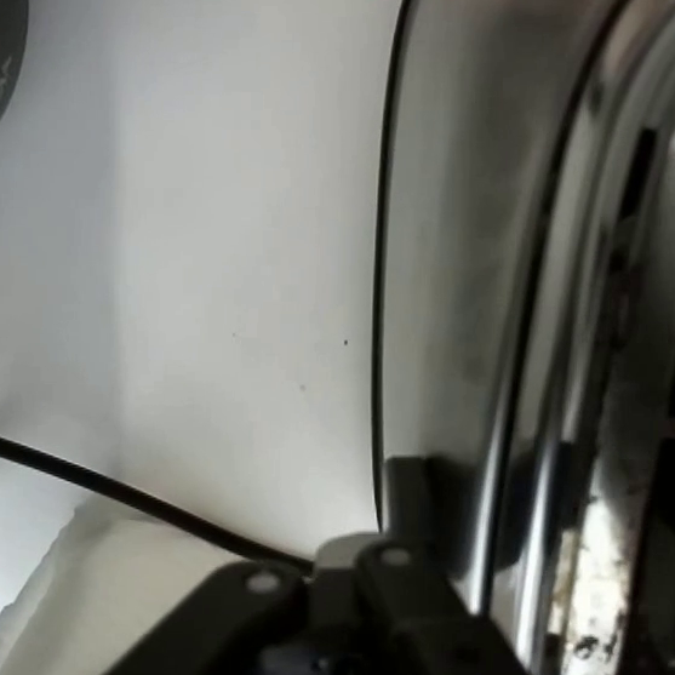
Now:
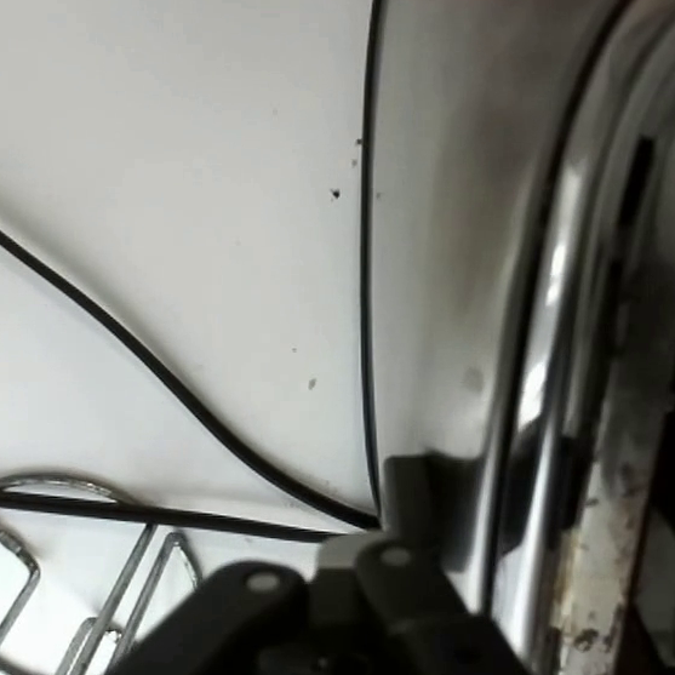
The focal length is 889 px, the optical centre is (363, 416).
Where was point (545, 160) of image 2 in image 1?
moved
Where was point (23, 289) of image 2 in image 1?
hidden
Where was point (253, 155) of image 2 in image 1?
out of view
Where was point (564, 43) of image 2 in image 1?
moved
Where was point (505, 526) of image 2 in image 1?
moved
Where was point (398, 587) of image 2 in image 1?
on the gripper
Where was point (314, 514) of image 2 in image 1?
out of view
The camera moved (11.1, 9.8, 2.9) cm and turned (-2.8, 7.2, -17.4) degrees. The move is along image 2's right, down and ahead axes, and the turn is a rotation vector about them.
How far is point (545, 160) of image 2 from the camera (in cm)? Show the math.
Match in image 1: it moved, so can't triangulate
Depth ≈ 12.5 cm
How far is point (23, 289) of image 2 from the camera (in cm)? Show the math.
Match in image 1: hidden, so can't triangulate
Depth ≈ 34.1 cm
